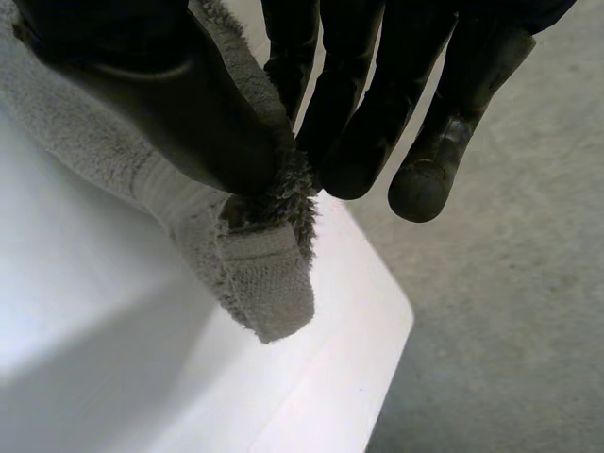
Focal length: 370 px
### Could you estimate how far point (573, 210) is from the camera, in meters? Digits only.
0.604

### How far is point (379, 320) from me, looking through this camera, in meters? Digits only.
0.650

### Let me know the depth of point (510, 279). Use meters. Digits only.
0.684

